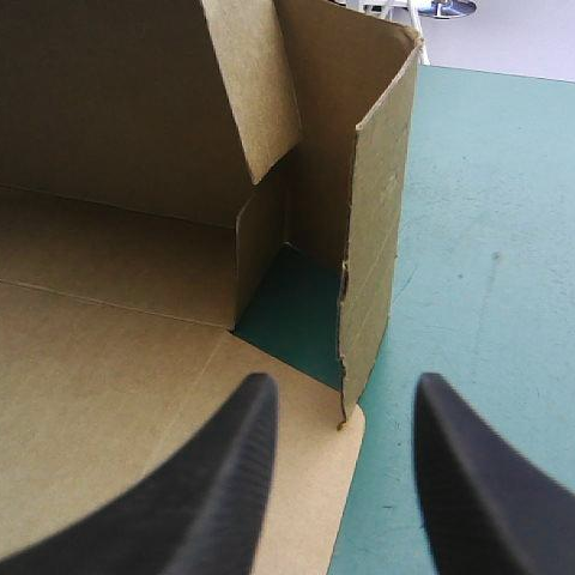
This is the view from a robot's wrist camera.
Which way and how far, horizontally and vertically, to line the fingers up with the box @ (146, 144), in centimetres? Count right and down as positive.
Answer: [-12.0, -0.9]
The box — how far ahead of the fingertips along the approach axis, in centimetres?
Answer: 27.0
